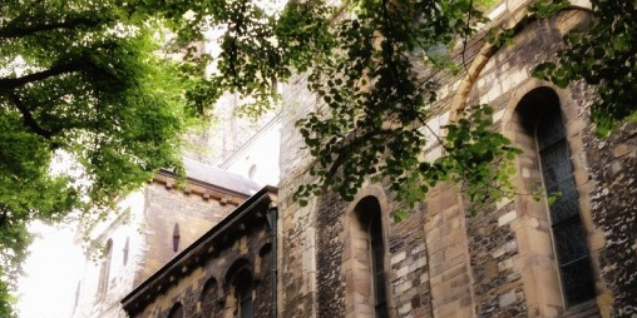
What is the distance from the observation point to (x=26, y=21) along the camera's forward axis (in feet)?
34.4

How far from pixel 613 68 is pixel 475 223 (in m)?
4.02

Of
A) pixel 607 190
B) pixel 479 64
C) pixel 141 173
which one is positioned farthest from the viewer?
pixel 141 173

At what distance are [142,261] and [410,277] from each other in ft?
45.2

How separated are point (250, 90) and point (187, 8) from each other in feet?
3.78

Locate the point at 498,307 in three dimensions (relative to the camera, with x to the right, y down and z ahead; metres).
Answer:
(2.12, 1.75, 8.30)

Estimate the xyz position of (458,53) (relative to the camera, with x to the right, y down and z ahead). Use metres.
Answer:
(2.12, -1.61, 10.68)

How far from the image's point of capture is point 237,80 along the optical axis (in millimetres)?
7906

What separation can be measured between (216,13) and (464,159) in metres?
3.19

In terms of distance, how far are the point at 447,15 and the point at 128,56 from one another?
19.2 ft

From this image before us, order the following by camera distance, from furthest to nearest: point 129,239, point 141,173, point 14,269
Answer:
point 129,239, point 14,269, point 141,173

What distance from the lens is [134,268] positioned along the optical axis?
2159 centimetres

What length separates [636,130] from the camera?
7.52 metres

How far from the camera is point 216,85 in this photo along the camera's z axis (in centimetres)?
818

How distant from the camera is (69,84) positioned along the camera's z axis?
10909 mm

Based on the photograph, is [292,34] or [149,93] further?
[149,93]

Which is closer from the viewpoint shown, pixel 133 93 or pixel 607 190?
pixel 607 190

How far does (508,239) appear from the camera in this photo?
851 cm

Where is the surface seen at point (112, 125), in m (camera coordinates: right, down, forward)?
(-3.27, -0.53, 11.09)

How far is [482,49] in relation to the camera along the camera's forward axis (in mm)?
9918

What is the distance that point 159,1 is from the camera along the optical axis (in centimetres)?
781

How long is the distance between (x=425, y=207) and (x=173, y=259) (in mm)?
9407

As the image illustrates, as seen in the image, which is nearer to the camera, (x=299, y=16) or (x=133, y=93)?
(x=299, y=16)
